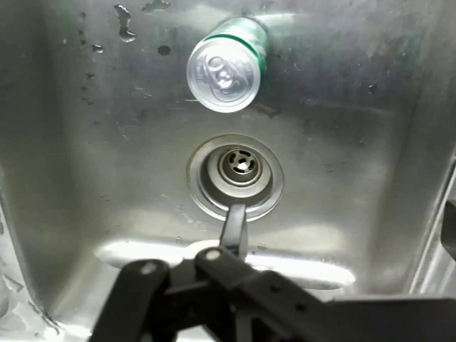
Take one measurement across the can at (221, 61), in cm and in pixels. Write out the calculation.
Real size ≈ 5.2 cm
Edge pixels: (190, 54), (261, 72)
Apparent size = sqrt((261 - 190)^2 + (72 - 54)^2) = 73 px
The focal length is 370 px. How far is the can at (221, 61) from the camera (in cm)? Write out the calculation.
Depth = focal length * real size / apparent size = 370 * 5.2 / 73 = 26.4 cm
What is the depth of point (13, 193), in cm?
31.9
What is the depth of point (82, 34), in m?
0.356
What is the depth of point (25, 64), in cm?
32.0
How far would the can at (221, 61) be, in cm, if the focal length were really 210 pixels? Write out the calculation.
Depth = focal length * real size / apparent size = 210 * 5.2 / 73 = 15.0 cm
